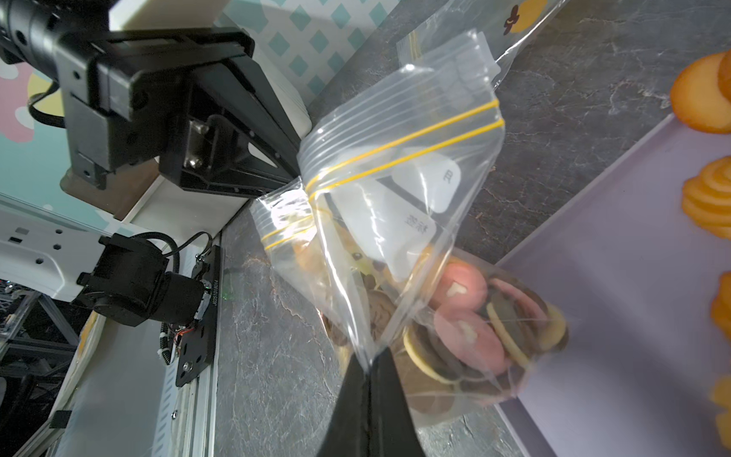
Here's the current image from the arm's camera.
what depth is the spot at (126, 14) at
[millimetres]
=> Approx. 116 millimetres
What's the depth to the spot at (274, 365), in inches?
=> Approx. 12.0 inches
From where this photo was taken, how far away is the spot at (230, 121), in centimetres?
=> Approx. 13.7 centimetres
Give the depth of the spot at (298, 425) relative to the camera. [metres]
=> Approx. 0.255 metres
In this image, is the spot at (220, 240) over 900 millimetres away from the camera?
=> No
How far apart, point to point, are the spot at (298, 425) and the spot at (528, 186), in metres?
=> Approx. 0.261 metres
